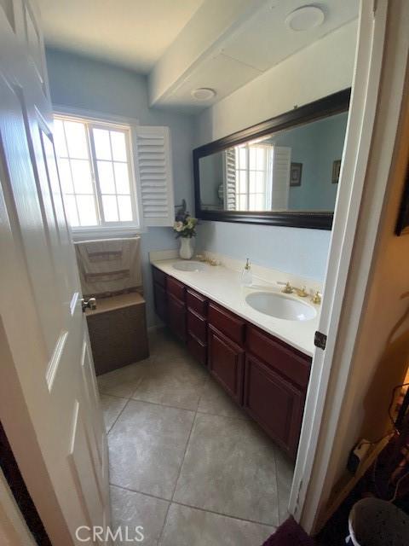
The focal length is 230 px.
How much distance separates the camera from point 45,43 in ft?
5.44

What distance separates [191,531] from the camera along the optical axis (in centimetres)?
104

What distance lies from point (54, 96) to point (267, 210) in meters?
1.89

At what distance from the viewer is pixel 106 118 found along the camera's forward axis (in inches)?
80.7

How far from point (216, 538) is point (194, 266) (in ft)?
6.32

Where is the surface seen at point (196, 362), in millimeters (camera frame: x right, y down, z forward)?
(-77, 843, 2188)

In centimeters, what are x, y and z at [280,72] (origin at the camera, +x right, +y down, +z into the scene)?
(49, -128, 148)

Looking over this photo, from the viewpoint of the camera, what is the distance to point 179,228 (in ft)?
7.89

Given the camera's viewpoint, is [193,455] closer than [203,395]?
Yes

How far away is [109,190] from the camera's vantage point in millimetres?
2283

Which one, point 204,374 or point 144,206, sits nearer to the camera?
point 204,374

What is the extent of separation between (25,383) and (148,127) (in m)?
2.40

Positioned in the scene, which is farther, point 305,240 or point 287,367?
point 305,240

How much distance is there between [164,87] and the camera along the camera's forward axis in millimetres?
1853

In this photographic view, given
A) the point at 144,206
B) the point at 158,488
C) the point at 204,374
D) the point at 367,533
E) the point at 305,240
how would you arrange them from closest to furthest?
the point at 367,533
the point at 158,488
the point at 305,240
the point at 204,374
the point at 144,206

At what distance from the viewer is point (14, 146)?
43cm

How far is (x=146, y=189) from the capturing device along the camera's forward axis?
2338 millimetres

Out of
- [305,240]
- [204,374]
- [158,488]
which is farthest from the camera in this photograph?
[204,374]

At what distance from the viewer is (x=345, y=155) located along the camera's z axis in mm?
644

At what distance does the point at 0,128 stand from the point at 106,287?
1.95m

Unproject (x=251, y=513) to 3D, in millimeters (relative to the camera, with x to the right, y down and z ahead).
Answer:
(226, 1147, 1105)

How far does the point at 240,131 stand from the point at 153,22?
853 millimetres

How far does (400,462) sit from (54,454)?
55.1 inches
